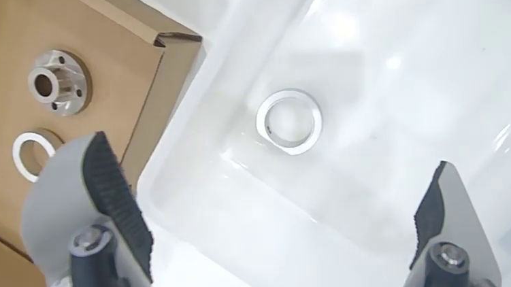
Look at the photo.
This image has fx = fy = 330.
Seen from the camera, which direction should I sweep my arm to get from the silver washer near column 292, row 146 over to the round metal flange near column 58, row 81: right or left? Left
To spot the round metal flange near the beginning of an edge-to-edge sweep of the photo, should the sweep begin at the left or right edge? Left
